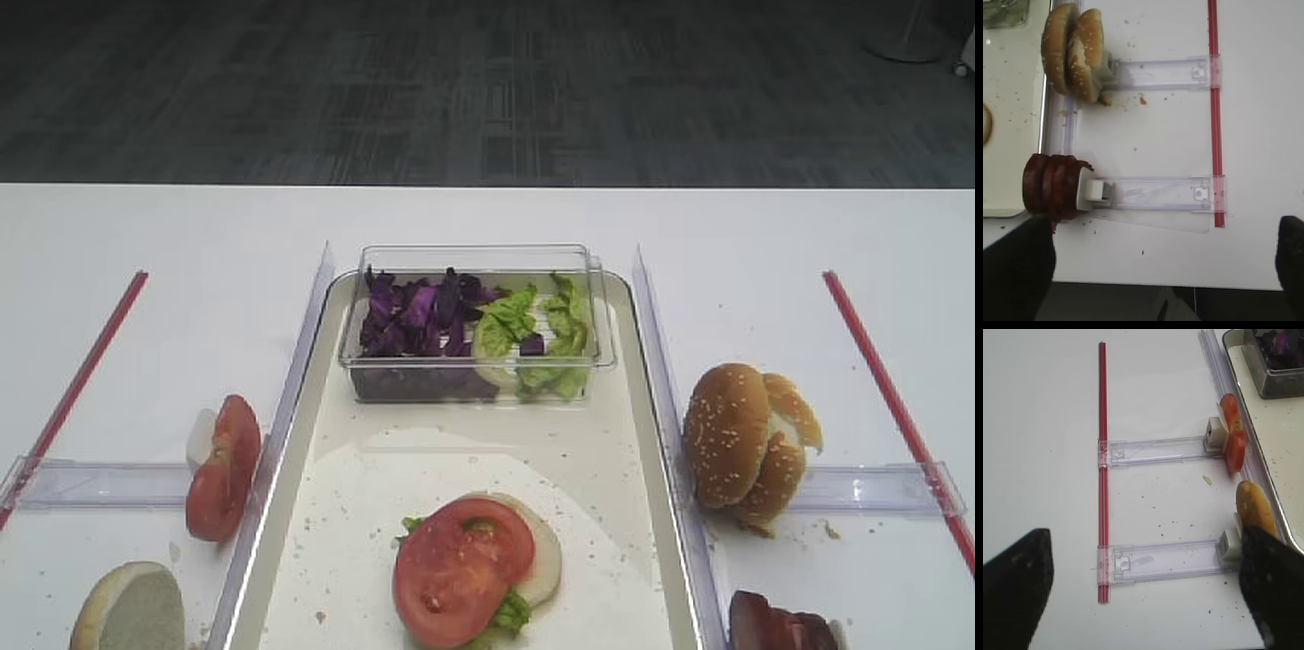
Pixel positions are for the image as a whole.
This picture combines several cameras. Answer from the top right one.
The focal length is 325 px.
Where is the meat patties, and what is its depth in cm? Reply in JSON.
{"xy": [1051, 185], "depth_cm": 28.8}
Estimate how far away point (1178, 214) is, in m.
0.334
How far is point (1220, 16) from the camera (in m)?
0.378
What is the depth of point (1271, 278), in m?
0.313
